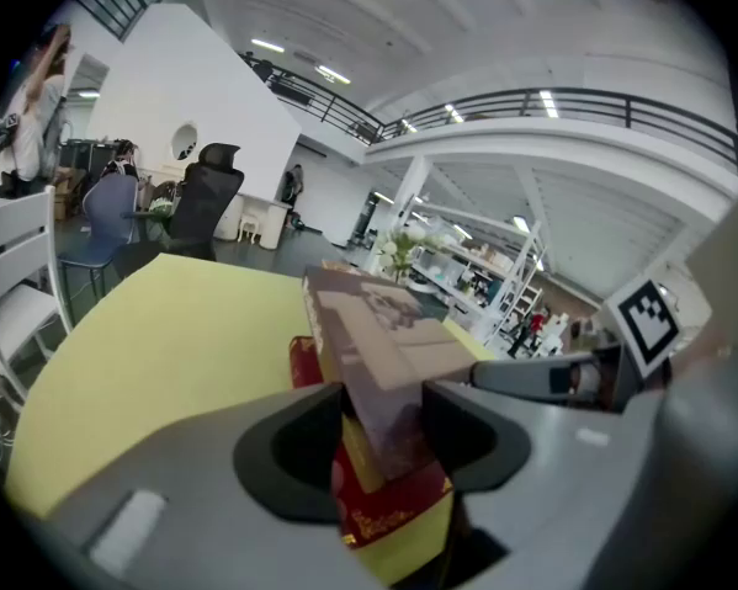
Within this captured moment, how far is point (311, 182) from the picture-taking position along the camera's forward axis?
185.24 inches

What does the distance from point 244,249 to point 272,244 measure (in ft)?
1.555

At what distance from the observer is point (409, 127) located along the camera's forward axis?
3523 millimetres

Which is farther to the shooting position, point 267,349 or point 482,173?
point 482,173

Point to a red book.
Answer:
(380, 513)

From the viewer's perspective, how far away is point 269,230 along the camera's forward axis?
8.580ft

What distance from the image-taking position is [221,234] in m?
2.252

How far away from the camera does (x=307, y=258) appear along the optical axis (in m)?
3.225

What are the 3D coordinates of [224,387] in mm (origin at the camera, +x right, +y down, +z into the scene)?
(-198, 126, 205)

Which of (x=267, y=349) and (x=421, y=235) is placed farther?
(x=421, y=235)

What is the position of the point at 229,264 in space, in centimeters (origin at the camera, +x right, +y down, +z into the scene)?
(-162.7, -35.3, 188.5)

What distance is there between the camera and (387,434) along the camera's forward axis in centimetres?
8.3

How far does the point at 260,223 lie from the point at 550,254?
6432mm

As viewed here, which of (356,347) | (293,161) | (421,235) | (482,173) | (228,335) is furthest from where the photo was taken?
(293,161)

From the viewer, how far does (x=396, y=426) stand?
0.087 meters

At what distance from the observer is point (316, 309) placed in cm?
14.0

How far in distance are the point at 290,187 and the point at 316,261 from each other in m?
2.685

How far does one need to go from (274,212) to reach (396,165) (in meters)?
3.020
